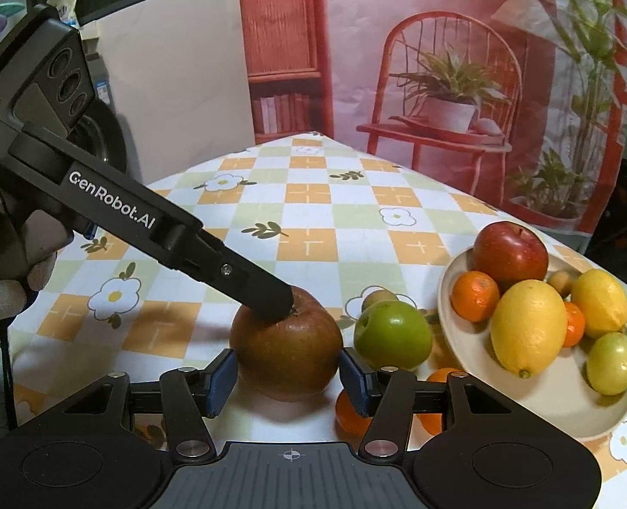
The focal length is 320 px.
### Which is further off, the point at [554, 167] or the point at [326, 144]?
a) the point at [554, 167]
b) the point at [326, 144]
a

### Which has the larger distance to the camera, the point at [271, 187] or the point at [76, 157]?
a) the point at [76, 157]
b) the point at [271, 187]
b

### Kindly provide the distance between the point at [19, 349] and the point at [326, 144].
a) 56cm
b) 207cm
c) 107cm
a

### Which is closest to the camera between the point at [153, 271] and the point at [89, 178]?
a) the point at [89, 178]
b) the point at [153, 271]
a

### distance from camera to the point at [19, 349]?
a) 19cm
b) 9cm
a

